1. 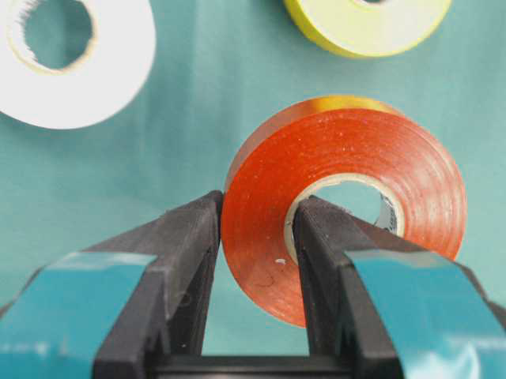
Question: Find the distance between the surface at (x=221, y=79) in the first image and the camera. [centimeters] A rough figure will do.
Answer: roughly 23 centimeters

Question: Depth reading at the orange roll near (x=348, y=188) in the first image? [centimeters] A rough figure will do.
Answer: roughly 25 centimeters

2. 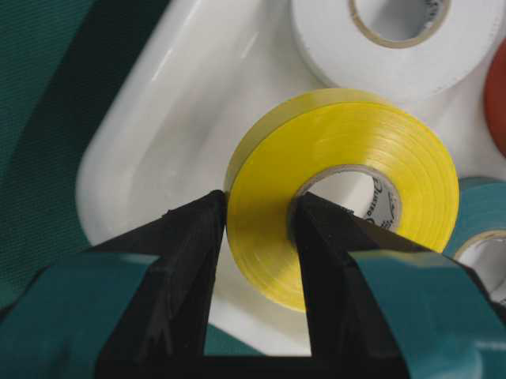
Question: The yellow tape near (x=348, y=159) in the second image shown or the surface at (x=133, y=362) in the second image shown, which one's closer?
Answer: the surface at (x=133, y=362) in the second image shown

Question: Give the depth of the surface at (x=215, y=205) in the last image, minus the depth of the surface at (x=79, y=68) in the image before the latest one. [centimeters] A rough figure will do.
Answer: -6 centimeters

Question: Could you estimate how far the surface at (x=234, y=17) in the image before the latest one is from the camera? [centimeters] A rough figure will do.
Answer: roughly 23 centimeters

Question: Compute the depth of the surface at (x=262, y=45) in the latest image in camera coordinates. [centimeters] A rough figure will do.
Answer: roughly 20 centimeters

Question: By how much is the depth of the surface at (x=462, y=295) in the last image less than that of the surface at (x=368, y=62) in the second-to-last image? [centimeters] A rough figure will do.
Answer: 16 centimeters

